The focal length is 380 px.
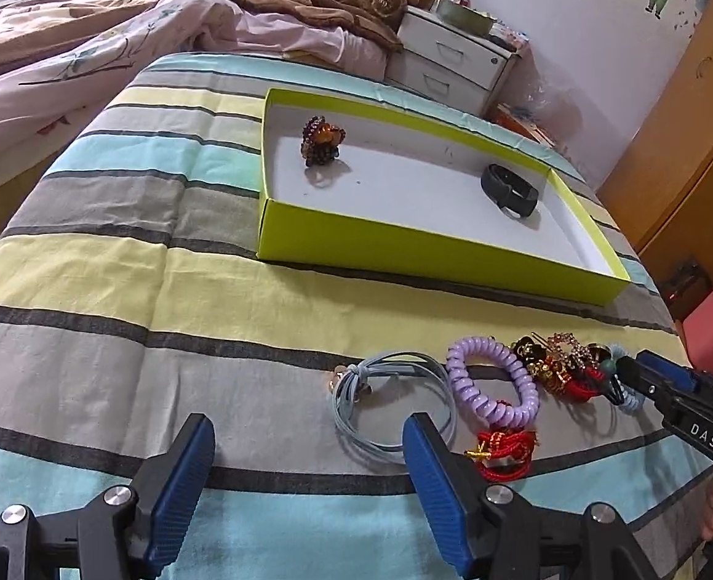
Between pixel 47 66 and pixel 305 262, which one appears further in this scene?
pixel 47 66

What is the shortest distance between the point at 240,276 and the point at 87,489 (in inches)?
4.30

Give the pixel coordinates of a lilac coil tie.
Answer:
(494, 386)

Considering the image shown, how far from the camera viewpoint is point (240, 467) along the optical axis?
11.4 cm

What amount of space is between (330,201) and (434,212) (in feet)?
0.245

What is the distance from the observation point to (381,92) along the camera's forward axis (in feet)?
1.289

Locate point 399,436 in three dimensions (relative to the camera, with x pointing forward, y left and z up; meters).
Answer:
(0.142, -0.018, -0.058)

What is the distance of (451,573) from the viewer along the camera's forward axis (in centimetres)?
10.9

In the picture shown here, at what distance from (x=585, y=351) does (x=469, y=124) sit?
324 mm

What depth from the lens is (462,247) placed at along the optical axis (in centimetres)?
18.6

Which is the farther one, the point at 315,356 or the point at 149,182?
the point at 149,182

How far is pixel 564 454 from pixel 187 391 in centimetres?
18.3

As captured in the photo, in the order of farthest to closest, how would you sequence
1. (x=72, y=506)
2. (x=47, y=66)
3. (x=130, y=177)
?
(x=47, y=66), (x=130, y=177), (x=72, y=506)

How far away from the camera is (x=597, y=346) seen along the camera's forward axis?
206 mm

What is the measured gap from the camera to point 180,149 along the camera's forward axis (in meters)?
0.210

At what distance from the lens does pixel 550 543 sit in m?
0.061

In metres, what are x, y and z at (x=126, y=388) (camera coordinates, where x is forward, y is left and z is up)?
(0.114, 0.082, -0.034)

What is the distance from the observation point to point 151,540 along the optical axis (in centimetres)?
5.5
